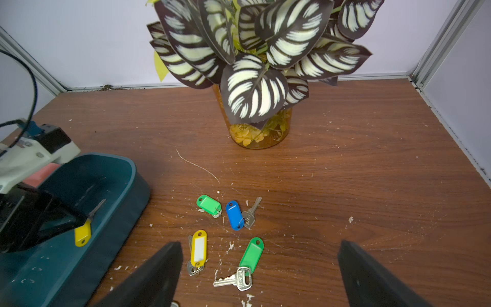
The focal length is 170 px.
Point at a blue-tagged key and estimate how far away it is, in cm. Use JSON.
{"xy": [236, 219], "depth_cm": 28.5}
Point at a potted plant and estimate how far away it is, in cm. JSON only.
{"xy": [251, 48], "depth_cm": 15.8}
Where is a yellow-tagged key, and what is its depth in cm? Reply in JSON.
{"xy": [198, 247], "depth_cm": 26.5}
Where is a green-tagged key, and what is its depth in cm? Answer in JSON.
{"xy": [253, 253], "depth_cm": 25.4}
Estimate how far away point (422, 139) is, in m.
0.346
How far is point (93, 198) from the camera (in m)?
0.333
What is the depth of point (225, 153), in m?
0.381
